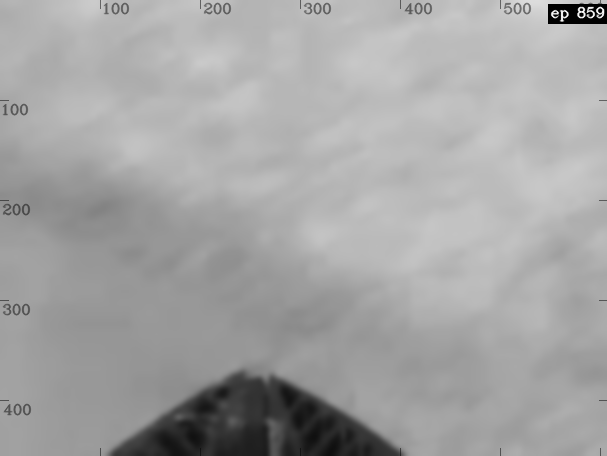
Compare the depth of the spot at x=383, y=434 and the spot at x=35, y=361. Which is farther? spot at x=383, y=434
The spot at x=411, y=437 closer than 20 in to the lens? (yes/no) Yes
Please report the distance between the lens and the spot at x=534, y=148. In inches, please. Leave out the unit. 7.2
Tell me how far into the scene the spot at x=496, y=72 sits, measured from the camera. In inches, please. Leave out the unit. 7.0
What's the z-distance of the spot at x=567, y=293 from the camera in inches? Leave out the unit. 7.4
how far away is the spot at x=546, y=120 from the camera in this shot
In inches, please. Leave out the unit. 7.2
